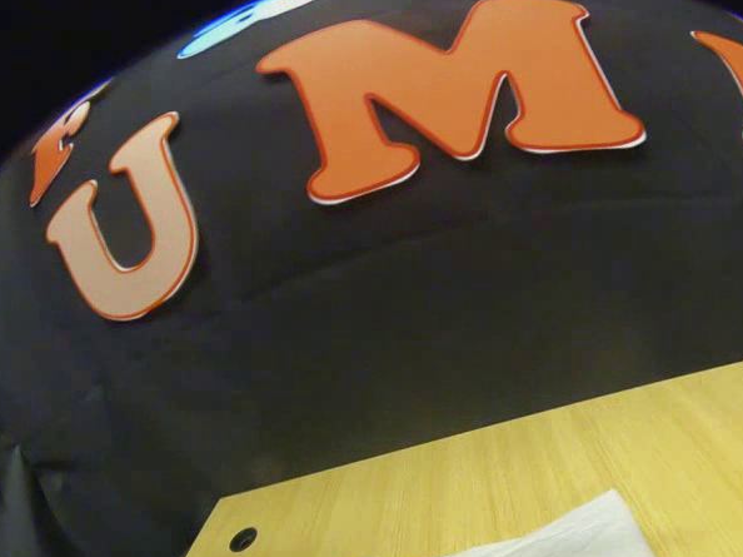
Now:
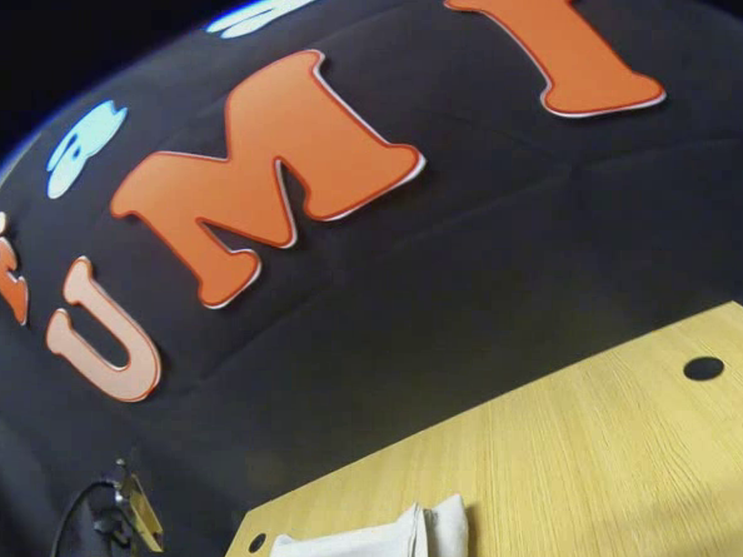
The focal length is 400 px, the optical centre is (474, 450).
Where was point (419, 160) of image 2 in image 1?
[641, 135]
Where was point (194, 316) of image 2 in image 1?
[281, 210]
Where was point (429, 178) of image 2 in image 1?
[636, 156]
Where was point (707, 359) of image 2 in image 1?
out of view
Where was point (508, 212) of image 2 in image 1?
[686, 214]
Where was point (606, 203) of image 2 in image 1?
out of view
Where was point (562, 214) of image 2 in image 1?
[723, 233]
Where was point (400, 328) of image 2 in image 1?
[539, 296]
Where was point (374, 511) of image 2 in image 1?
[450, 512]
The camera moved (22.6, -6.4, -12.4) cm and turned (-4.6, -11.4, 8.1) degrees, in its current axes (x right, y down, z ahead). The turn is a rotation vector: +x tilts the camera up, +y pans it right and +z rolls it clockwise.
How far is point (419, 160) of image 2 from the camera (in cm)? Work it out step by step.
In image 1: (641, 135)
Lens distortion: too large to triangulate
Depth ≈ 33.2 cm
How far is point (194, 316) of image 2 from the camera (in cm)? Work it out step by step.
In image 1: (281, 210)
Lens distortion: too large to triangulate
Depth ≈ 44.6 cm
